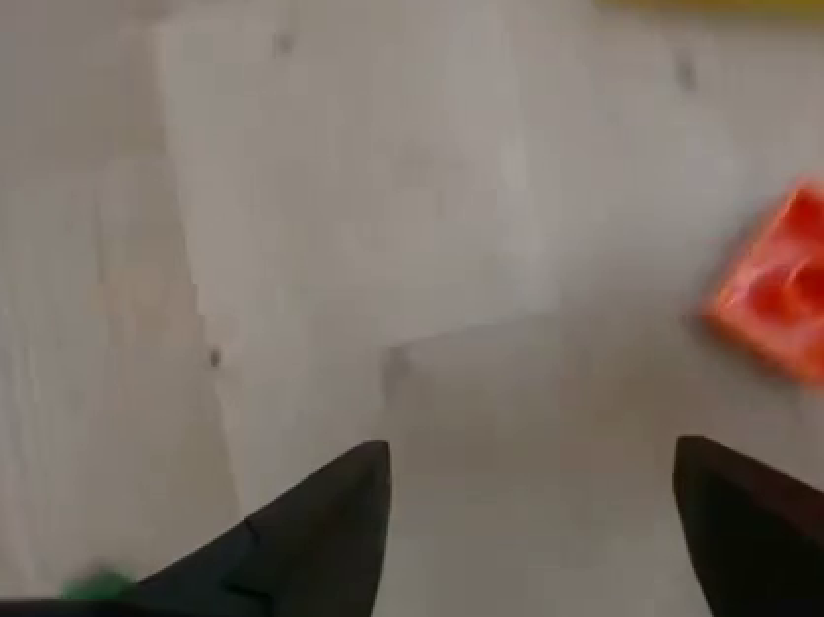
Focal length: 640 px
How far does the hand need to go straight ahead to be even with the small orange cube at (821, 280) in mm? Number only.
=> 30
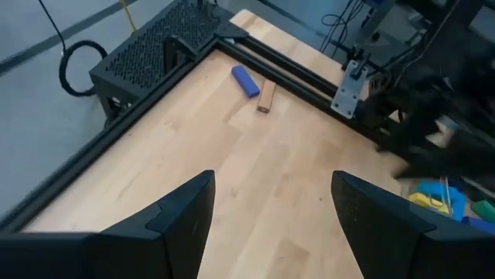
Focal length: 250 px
How far does the hand need to go straight ahead to be even with the blue block at (246, 80) in mm? Number only.
=> 429
